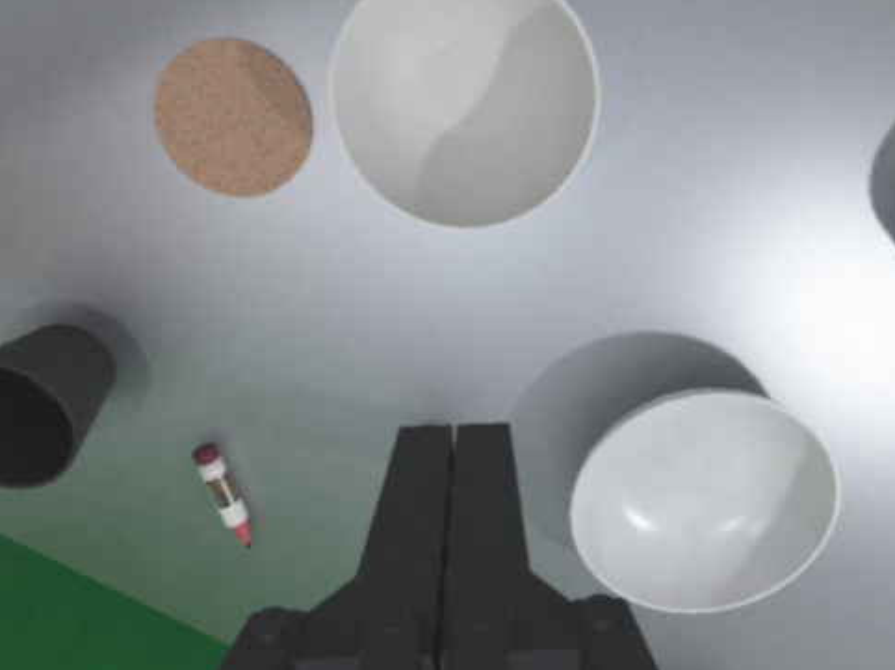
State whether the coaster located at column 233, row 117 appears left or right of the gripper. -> Going by the photo, left.
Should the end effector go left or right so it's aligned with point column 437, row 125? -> Left.
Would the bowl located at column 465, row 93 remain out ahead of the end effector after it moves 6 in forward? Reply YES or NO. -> YES
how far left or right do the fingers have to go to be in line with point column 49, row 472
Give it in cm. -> It comes to 27.3 cm left.
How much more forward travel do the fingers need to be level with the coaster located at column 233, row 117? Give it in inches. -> 14.0 in more.
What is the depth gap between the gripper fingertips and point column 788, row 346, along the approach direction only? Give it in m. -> About 0.355 m along the axis.
